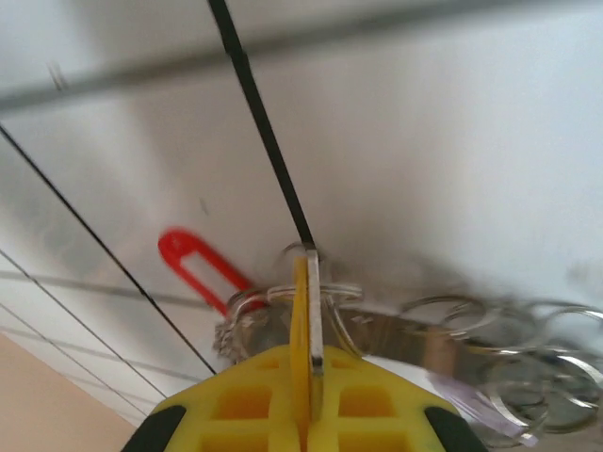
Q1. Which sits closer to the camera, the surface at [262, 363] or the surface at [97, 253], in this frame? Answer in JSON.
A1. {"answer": "surface at [262, 363]"}

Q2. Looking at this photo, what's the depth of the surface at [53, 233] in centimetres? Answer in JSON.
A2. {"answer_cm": 16.8}

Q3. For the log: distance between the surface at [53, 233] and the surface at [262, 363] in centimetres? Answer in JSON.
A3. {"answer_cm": 14.0}

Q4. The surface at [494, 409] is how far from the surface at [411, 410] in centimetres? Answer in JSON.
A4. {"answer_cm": 7.6}

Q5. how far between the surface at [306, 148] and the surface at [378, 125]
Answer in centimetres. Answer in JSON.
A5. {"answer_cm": 1.8}

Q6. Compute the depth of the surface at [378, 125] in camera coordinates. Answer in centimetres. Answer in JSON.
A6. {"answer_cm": 7.7}

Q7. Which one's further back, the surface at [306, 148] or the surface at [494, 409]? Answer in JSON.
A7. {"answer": "surface at [494, 409]"}

